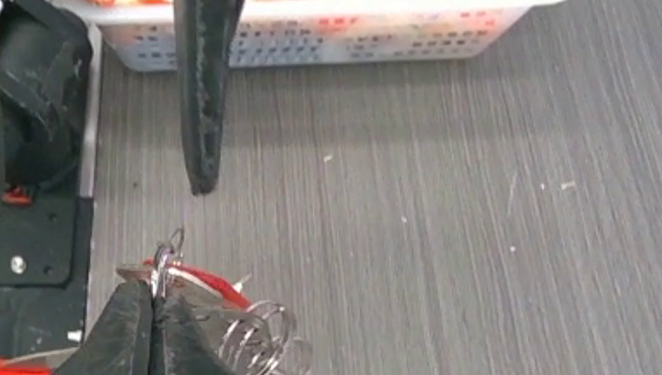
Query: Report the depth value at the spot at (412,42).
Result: Around 566 mm.
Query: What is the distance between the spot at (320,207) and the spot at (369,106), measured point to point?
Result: Around 94 mm.
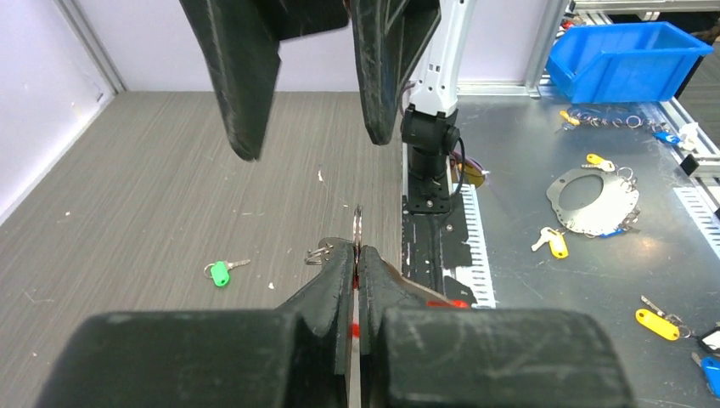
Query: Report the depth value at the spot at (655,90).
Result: Around 758 mm.
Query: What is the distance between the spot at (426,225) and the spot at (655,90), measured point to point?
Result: Around 600 mm.
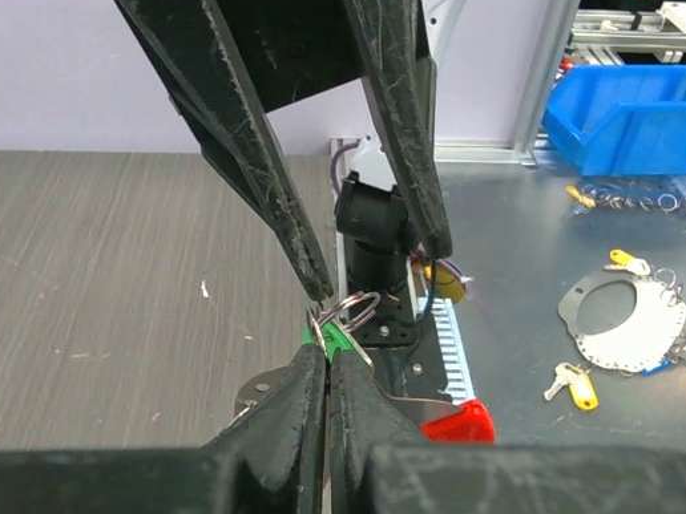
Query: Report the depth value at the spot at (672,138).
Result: Around 818 mm.
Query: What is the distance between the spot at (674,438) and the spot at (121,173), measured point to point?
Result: Around 746 mm.
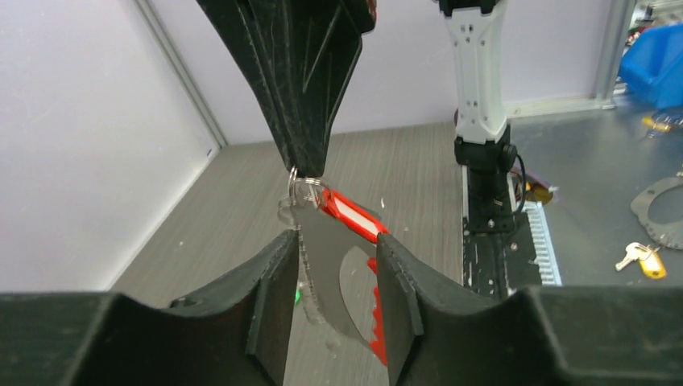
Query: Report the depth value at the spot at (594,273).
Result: Around 473 mm.
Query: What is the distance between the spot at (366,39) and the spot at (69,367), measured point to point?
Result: Around 845 mm.
